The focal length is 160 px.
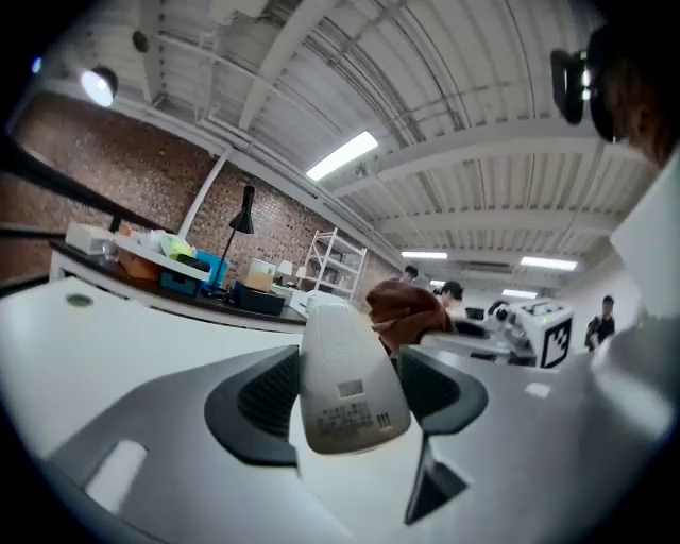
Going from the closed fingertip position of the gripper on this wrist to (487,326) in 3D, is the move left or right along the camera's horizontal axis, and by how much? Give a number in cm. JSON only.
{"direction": "right", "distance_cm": 18.8}

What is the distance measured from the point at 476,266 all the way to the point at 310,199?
516.8 cm

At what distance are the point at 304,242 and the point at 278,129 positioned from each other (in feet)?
6.925

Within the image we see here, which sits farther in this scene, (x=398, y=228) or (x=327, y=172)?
(x=398, y=228)

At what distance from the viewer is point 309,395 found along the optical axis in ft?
0.283

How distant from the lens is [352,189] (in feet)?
8.827

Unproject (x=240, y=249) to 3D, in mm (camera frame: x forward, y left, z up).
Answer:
(2410, 1710, 341)

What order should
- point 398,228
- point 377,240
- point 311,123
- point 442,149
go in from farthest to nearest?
1. point 377,240
2. point 398,228
3. point 311,123
4. point 442,149

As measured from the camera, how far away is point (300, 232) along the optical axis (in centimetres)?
315.7

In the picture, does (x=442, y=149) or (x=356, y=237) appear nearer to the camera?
(x=442, y=149)

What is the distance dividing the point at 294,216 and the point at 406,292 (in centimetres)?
323.5

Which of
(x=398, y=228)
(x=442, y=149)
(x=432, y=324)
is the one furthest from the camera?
(x=398, y=228)

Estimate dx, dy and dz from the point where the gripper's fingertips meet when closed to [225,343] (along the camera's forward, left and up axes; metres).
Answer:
(0.178, 0.265, -0.110)

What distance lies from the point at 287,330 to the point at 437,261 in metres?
5.474

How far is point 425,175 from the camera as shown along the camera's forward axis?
7.284 feet

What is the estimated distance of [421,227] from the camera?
3.384 meters

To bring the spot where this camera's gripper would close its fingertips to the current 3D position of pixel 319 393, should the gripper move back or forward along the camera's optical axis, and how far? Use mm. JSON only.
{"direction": "back", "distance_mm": 24}

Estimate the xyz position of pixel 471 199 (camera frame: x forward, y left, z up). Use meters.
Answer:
(2.246, -2.248, 1.237)

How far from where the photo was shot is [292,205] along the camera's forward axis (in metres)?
2.991

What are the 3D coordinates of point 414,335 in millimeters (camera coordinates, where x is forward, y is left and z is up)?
(159, -78, -72)

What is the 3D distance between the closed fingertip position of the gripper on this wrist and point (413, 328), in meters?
0.085

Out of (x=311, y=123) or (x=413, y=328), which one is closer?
(x=413, y=328)

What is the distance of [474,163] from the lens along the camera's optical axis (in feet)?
5.248

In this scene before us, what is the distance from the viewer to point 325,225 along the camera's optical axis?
356.3cm

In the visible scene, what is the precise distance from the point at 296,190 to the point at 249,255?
1574mm

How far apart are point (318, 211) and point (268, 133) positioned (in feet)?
5.884

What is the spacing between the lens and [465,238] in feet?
11.166
